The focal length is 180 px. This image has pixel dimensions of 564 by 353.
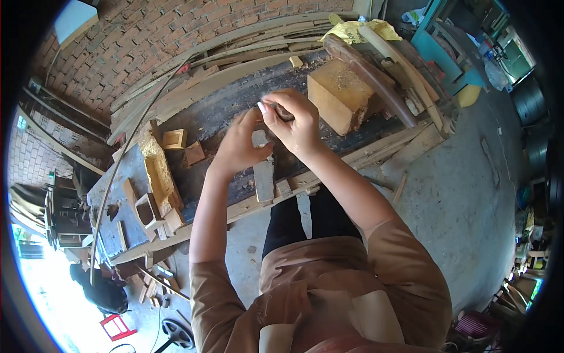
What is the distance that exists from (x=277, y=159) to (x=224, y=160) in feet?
0.749

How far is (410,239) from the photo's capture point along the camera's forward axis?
0.228m

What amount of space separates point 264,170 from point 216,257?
259mm

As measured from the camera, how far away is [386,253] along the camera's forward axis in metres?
0.232

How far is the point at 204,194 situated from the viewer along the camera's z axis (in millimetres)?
290

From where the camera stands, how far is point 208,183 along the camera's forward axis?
28.7 centimetres

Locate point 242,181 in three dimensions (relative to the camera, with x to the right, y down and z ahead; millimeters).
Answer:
(-116, 13, 504)

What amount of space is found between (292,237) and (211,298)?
395 millimetres

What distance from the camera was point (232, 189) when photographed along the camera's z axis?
0.503 meters

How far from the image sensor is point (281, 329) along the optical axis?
0.517 ft

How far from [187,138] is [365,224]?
58.3cm

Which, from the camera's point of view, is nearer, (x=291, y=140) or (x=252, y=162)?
(x=291, y=140)

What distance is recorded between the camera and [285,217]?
0.691 meters

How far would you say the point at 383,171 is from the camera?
114.2 centimetres

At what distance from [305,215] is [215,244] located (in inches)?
35.53

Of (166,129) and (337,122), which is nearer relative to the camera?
(337,122)

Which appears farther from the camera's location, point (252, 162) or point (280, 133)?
point (252, 162)

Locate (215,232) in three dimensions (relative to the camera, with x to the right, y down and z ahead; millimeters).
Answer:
(-121, 97, 291)

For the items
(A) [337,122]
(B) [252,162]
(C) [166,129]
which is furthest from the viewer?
(C) [166,129]

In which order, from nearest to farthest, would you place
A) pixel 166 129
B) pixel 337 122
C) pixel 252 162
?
pixel 252 162
pixel 337 122
pixel 166 129

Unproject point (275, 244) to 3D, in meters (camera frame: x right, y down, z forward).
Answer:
(-0.027, 0.220, 0.563)

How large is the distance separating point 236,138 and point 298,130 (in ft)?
0.339

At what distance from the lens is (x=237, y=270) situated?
1.098 metres
